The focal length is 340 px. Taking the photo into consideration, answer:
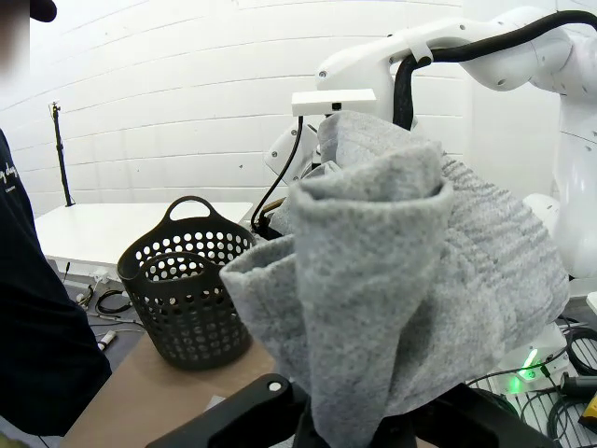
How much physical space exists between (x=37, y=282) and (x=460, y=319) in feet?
1.853

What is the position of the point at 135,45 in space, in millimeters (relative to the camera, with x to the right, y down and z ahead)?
(-1002, -1133, 1709)

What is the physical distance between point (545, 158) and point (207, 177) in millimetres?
1996

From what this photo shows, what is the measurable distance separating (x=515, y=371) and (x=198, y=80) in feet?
6.409

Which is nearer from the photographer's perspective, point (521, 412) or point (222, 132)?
point (521, 412)

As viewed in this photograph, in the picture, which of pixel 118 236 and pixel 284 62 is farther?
pixel 284 62

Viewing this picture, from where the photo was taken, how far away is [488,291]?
7.7 cm

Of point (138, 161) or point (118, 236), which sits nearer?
point (118, 236)

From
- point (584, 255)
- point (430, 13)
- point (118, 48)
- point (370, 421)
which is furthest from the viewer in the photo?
point (118, 48)

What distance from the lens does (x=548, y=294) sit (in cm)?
7.7

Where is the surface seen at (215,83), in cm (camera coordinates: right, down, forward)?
(-46.1, -81.9, 175.5)

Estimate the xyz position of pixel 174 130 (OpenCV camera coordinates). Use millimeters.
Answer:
(-730, -584, 1867)

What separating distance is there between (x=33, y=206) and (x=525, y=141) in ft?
11.900

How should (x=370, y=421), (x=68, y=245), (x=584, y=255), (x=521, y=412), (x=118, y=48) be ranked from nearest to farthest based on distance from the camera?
(x=370, y=421), (x=584, y=255), (x=521, y=412), (x=68, y=245), (x=118, y=48)

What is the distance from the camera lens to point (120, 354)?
1748mm

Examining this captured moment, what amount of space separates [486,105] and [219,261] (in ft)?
5.356

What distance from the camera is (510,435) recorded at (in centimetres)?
6.3

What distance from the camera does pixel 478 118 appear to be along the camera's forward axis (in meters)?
1.572

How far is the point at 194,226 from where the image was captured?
0.648 metres

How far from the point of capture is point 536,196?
1.844ft

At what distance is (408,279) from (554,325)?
0.795 metres

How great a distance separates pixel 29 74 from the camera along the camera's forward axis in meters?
1.838

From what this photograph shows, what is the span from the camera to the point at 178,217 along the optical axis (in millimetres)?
1263
